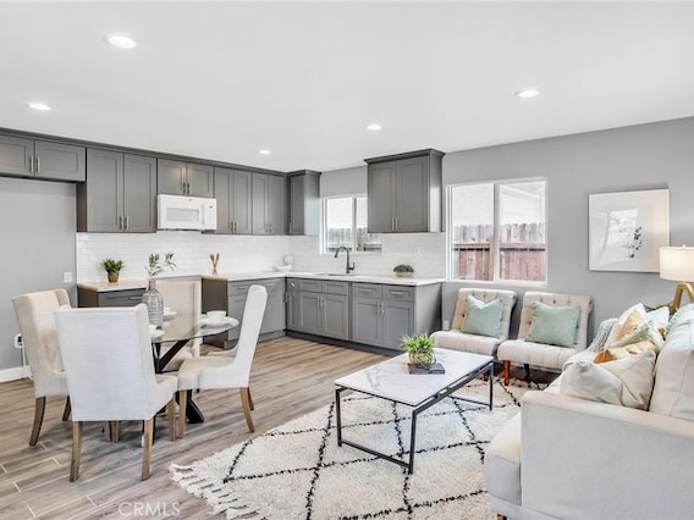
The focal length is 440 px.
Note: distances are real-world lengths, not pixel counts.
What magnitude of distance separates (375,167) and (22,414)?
435 centimetres

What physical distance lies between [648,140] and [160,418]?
15.7 feet

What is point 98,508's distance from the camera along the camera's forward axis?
2.22 meters

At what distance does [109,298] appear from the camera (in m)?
4.56

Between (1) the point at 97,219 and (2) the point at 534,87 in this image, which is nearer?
(2) the point at 534,87

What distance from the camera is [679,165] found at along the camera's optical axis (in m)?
3.86

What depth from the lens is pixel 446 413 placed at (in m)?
3.40

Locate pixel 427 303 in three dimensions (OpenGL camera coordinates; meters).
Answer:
(0.92, -0.50, -5.13)

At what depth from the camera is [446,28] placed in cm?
224

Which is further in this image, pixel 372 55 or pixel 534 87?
pixel 534 87

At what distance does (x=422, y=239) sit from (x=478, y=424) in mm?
2819

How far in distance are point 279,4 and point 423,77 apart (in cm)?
119

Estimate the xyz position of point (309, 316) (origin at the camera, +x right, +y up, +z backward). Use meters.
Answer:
(-0.51, -0.77, -6.00)

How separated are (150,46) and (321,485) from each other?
2561 millimetres

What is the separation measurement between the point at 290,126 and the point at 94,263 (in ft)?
9.23

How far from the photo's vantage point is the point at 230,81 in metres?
2.92

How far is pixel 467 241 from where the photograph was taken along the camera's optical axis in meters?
5.28

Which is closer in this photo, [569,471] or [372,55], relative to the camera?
[569,471]

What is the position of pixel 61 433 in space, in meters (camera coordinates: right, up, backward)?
(-2.00, -1.22, -3.09)

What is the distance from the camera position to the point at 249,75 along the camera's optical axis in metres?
2.82

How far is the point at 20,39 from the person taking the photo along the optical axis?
2.31m

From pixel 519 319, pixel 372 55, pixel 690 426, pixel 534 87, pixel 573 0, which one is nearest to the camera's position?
pixel 690 426

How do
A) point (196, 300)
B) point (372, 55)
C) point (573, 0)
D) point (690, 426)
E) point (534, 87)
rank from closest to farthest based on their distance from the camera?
point (690, 426) → point (573, 0) → point (372, 55) → point (534, 87) → point (196, 300)
